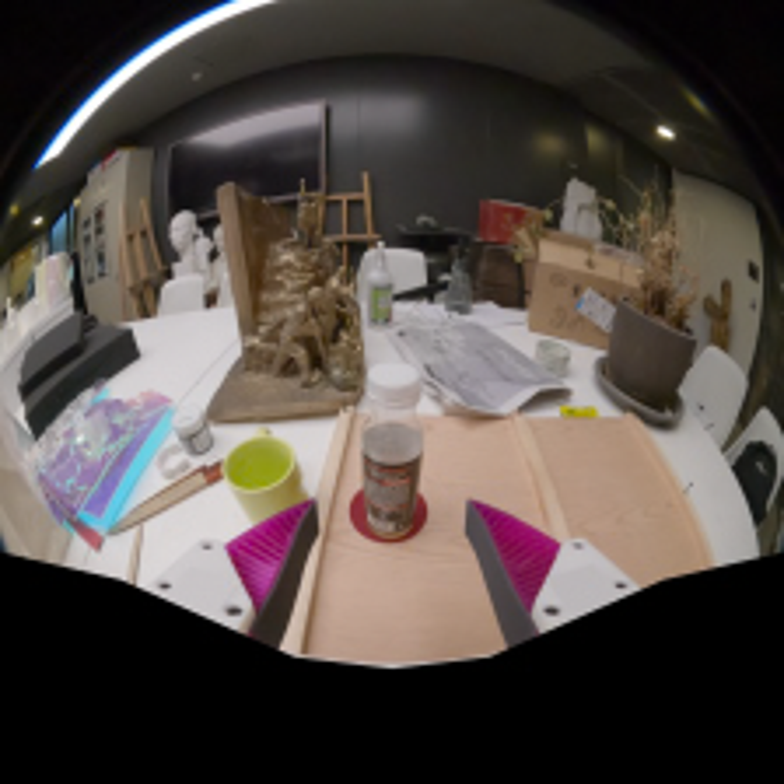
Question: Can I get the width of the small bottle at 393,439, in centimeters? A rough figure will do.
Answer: I'd put it at 5 centimeters.

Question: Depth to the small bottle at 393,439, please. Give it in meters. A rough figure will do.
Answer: Close to 0.23 meters.

